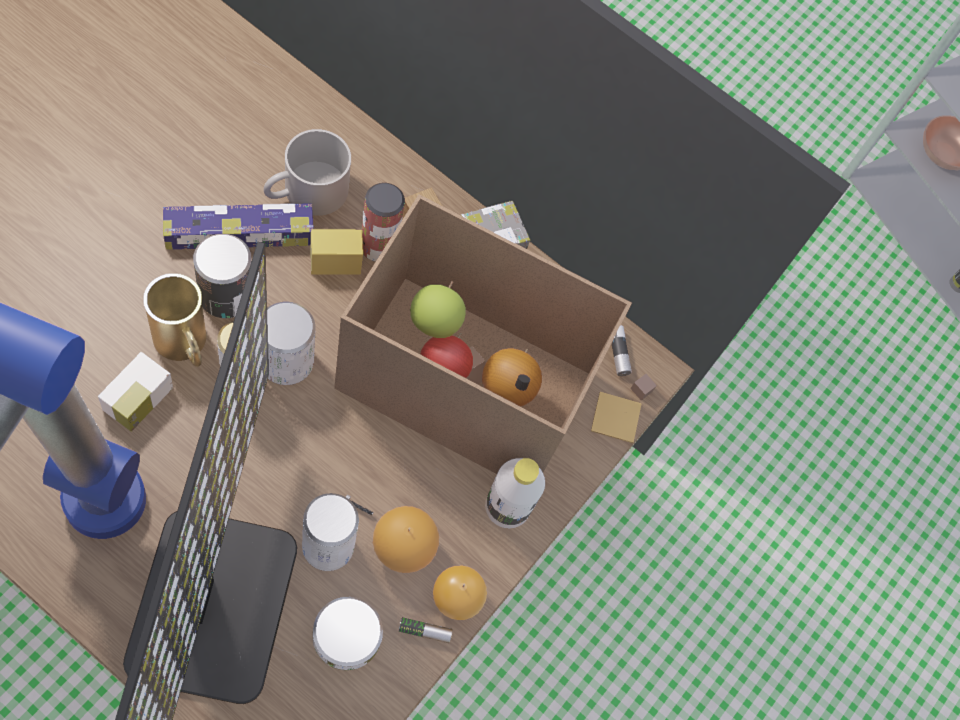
Estimate depth: the can at x=381, y=217.

1.67 meters

The box at x=238, y=223 is how far from the camera?

1.73 meters

camera to the spot at pixel x=9, y=345 distance pls

1.10 meters

How much is the distance from the box at x=238, y=223 to the tile at x=616, y=417?

0.59 meters

please estimate depth for the tile at x=616, y=417

1.73 meters

How far into the scene is the spot at pixel x=617, y=436, counting from the camera?

1.72 meters

the spot at pixel x=515, y=379 or the spot at pixel x=644, y=321 nearer to camera

the spot at pixel x=515, y=379

Which is farther out, the spot at pixel x=582, y=350 or the spot at pixel x=957, y=402?

the spot at pixel x=957, y=402

